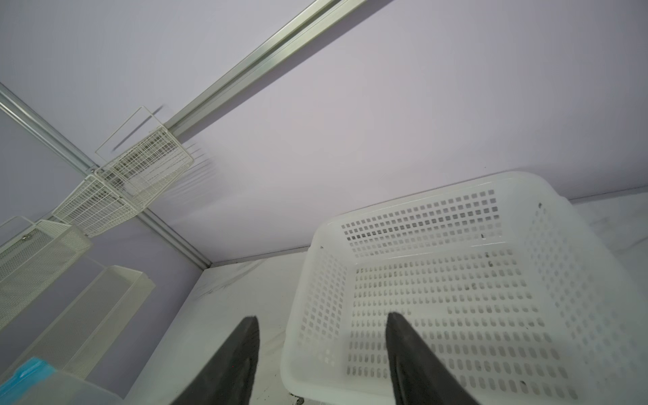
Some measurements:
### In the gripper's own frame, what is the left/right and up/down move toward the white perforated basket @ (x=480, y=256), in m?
Right by 0.255 m and down by 0.153 m.

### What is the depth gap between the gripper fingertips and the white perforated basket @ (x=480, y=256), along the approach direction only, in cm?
21.4 cm.

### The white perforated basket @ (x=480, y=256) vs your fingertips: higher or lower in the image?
Higher.

